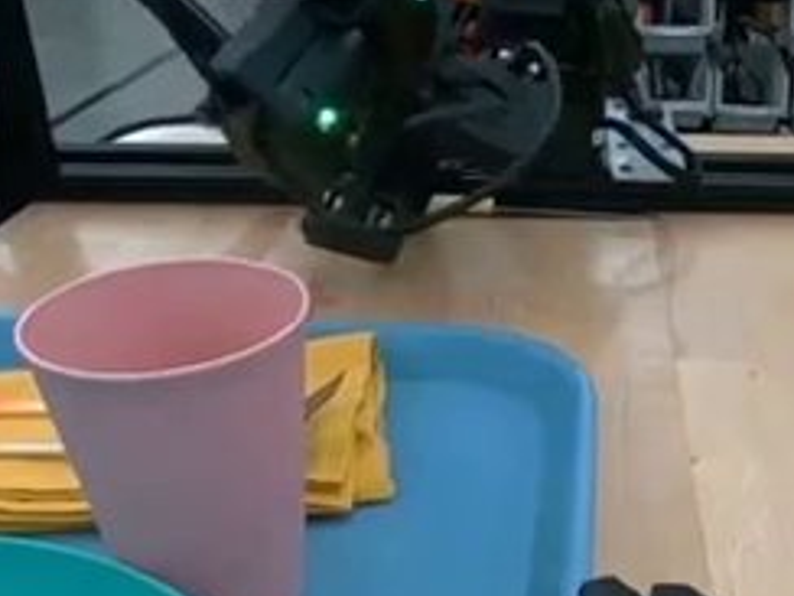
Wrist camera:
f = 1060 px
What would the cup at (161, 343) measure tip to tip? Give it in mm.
It measures roughly 103 mm.
